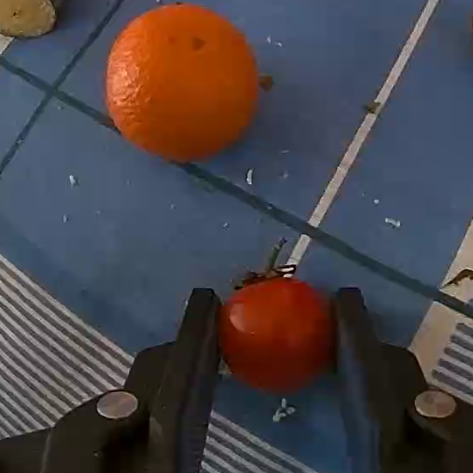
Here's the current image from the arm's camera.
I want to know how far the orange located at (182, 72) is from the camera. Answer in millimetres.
About 118 millimeters

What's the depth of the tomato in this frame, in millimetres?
About 106 millimeters

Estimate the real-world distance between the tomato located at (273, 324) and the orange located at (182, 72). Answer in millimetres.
About 59 millimeters

